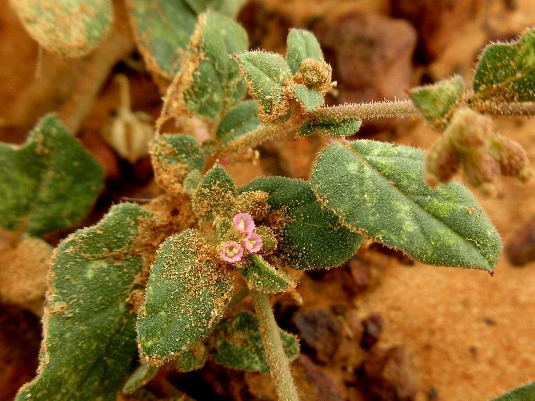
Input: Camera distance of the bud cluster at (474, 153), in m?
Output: Approximately 0.074 metres.
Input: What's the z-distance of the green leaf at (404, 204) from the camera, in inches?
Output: Approximately 3.4 inches.
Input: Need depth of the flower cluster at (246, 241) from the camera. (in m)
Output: Approximately 0.090 metres.
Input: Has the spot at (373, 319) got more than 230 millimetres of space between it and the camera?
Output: No.
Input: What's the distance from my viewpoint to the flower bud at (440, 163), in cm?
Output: Approximately 7.5 centimetres.
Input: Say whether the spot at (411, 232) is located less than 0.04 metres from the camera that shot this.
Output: No.
